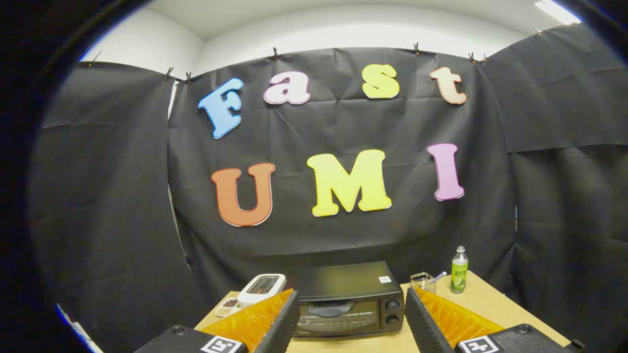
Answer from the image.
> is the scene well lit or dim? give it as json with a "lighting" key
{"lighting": "well lit"}
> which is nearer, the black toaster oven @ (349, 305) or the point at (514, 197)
The black toaster oven @ (349, 305)
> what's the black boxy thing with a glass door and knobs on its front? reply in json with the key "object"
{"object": "toaster oven"}
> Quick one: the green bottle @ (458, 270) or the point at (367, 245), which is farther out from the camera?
The point at (367, 245)
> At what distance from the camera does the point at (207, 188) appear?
98.8 cm
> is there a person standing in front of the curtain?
no, nobody's there
